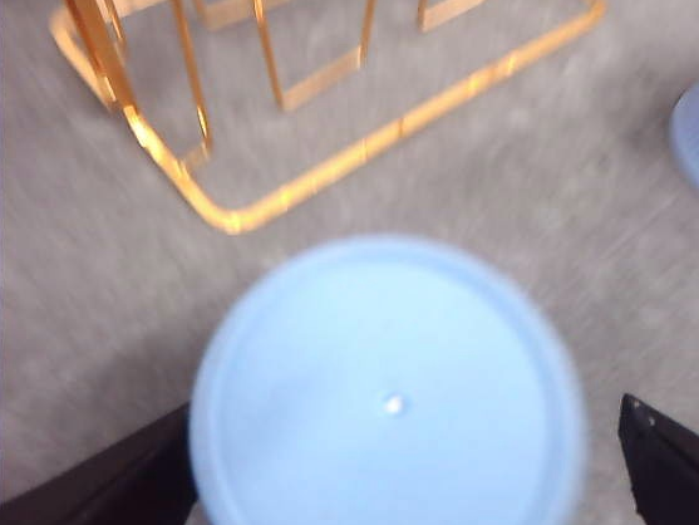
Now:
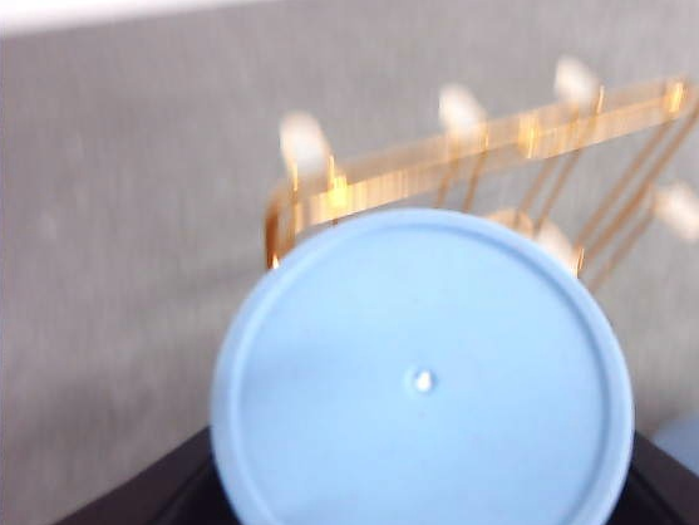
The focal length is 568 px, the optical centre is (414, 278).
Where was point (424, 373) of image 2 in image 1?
moved
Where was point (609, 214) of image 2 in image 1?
out of view
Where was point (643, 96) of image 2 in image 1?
out of view
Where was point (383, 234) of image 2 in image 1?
moved
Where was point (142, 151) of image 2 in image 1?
out of view
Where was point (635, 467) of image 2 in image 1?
on the gripper
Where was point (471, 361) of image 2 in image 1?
moved
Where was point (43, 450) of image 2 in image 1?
out of view
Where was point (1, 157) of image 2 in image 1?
out of view
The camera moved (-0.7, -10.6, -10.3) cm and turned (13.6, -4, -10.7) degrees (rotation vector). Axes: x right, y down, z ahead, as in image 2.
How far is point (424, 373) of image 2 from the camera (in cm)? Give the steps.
Same point in image 1: it moved, so can't triangulate
Depth by eye ≈ 8.2 cm
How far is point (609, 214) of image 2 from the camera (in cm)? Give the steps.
Same point in image 1: out of view, so can't triangulate
Depth by eye ≈ 50.2 cm
